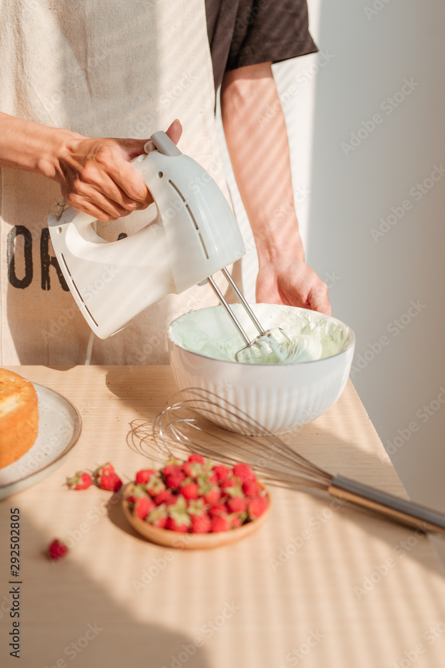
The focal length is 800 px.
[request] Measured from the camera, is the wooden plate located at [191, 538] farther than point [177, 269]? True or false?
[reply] False.
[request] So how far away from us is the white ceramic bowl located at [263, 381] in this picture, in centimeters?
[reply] 83 cm.
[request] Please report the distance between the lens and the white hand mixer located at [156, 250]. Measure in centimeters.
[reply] 88 cm.
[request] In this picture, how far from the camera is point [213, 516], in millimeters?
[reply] 738 mm.
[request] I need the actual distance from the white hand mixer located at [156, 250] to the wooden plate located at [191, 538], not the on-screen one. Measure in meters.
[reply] 0.32 m.
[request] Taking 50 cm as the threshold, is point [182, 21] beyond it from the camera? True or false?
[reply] True.
